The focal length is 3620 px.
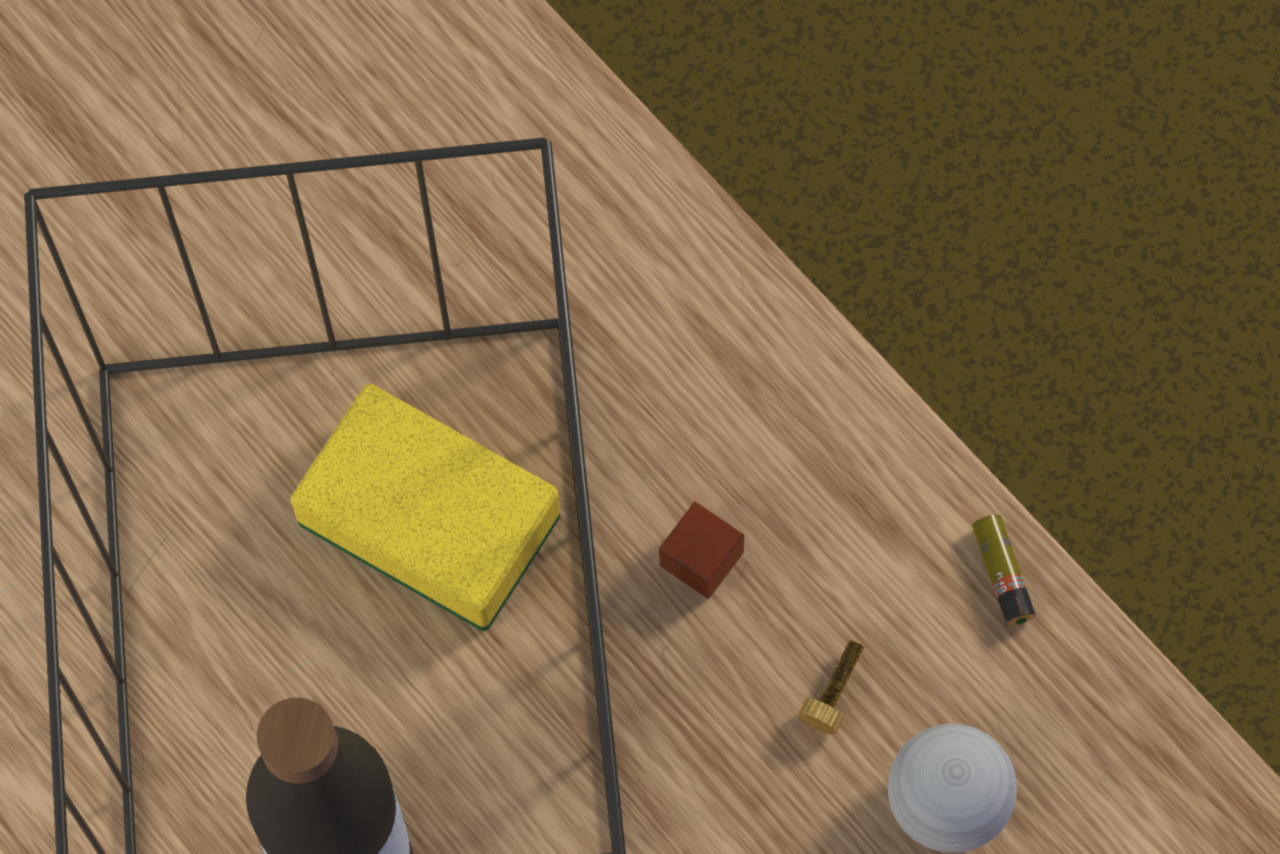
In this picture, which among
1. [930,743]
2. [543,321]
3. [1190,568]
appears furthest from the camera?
[1190,568]

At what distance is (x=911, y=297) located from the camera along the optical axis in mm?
2712

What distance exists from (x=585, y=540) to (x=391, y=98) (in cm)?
37.4

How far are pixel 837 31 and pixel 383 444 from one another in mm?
1214

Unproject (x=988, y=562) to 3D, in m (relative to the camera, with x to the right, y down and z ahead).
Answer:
(0.159, 0.062, 1.650)

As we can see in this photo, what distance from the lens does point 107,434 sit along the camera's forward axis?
1683mm

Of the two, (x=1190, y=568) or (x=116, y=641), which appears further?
(x=1190, y=568)

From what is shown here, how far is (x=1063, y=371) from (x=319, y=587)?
1.133m

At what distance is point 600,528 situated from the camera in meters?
1.669

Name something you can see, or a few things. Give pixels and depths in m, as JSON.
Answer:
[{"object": "cube", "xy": [701, 550], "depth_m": 1.636}, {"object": "battery", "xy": [1003, 570], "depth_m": 1.645}]

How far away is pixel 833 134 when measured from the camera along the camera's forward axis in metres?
2.759

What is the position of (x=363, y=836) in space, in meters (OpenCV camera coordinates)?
(-0.113, 0.167, 1.472)

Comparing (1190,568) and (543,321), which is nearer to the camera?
(543,321)

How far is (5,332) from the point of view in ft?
5.602

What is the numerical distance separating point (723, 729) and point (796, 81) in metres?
1.211

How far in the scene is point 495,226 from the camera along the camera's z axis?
5.652ft

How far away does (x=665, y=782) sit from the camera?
1627mm

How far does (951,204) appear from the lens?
273.8 centimetres
